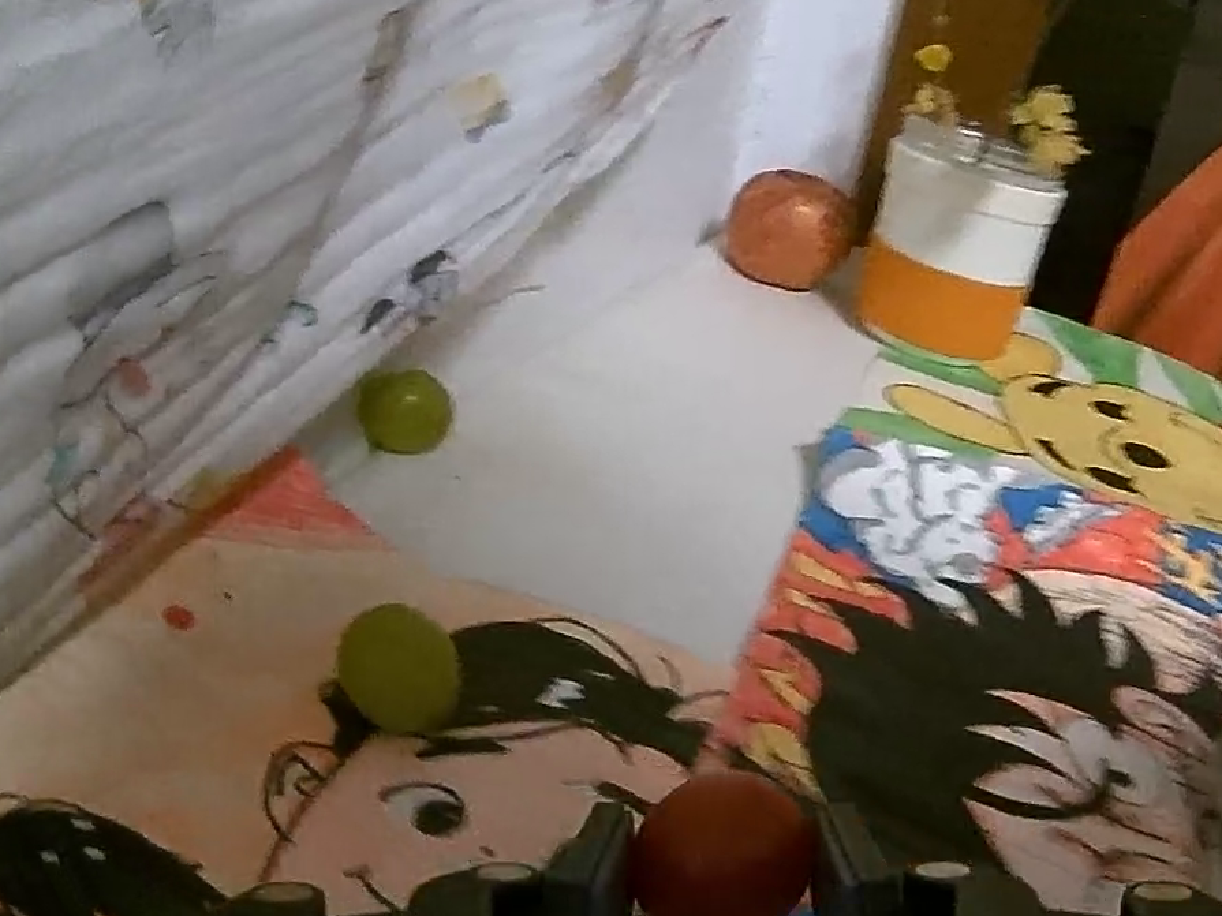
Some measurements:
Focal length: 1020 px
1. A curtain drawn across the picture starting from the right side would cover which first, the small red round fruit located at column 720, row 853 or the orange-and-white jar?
the orange-and-white jar
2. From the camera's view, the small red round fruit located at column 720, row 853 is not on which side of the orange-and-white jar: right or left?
right
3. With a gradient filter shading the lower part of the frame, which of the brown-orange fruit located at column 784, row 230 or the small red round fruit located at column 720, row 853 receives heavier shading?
the small red round fruit
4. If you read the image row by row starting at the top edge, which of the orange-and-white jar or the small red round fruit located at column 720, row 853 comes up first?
the orange-and-white jar
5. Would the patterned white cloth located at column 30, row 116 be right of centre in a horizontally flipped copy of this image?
yes
